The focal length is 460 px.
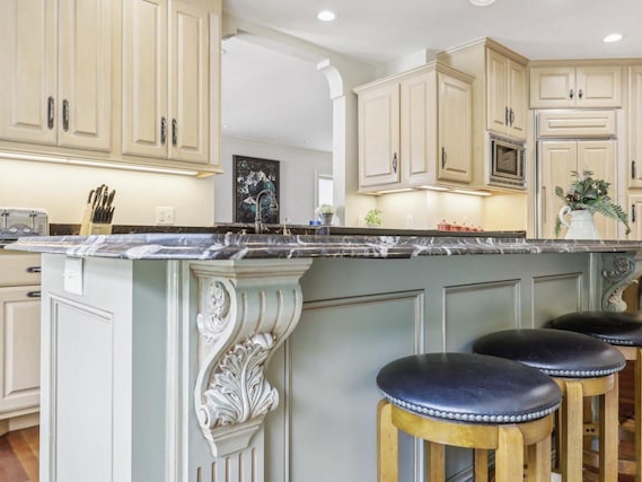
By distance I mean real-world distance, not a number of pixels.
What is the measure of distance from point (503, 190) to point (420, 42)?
4.96 ft

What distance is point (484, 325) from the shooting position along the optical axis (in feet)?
4.75

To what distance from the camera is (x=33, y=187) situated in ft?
8.63

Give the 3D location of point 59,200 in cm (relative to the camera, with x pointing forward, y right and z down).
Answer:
(271, -151, -23)

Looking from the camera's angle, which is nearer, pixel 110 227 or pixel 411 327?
pixel 411 327

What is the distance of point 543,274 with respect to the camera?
1721mm

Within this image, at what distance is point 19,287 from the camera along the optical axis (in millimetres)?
2122

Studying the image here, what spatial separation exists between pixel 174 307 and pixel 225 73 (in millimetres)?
4461

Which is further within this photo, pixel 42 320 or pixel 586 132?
pixel 586 132

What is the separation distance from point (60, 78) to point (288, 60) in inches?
95.6

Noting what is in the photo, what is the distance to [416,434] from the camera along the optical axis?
0.86m

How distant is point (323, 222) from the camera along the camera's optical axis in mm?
4235

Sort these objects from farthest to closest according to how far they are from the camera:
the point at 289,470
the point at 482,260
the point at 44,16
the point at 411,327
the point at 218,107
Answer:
the point at 218,107 > the point at 44,16 > the point at 482,260 > the point at 411,327 > the point at 289,470

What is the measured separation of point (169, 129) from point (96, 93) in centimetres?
44

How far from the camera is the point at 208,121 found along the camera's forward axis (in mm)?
3034

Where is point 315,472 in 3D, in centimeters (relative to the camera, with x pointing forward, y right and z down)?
(101, -1, 51)

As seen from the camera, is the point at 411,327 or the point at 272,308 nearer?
the point at 272,308

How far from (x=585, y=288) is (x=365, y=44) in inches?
116

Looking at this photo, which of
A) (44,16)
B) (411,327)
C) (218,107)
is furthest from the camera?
(218,107)

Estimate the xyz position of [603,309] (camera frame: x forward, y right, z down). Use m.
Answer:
(2.06, 1.27, 0.31)

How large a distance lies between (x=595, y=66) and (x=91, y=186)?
4483 mm

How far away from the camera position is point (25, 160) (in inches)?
102

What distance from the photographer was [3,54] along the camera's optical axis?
91.4 inches
